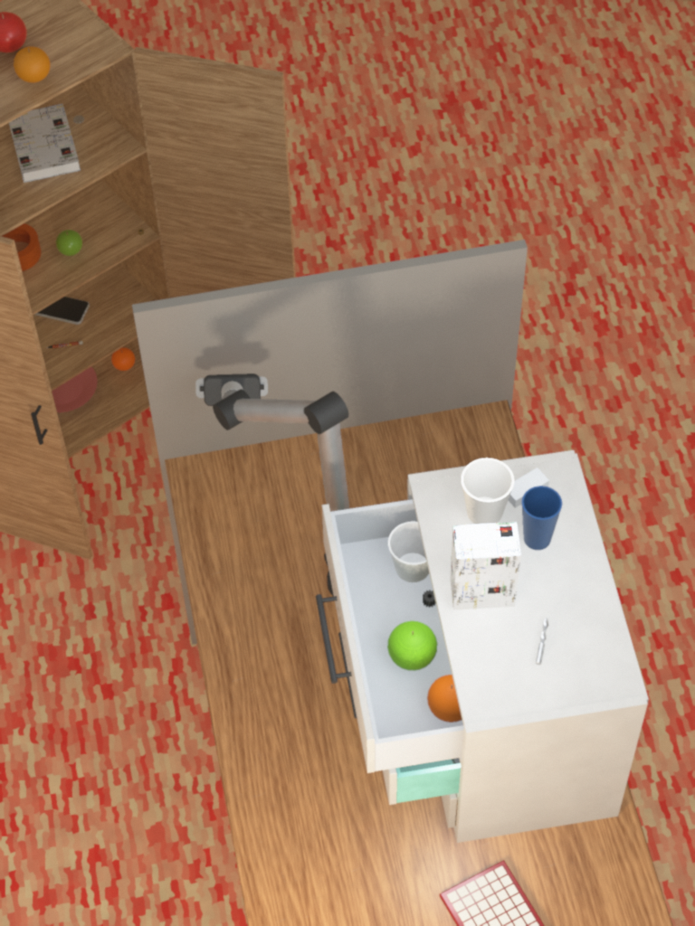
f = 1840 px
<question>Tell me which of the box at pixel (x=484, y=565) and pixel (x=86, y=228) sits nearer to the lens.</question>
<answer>the box at pixel (x=484, y=565)</answer>
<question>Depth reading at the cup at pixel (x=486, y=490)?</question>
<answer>3.11m</answer>
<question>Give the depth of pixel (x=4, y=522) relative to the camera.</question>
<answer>4.48m</answer>
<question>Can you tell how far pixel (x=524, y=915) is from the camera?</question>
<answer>3.14m</answer>
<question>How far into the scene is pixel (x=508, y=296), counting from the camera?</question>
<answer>3.50m</answer>
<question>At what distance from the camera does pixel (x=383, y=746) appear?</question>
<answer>2.92m</answer>
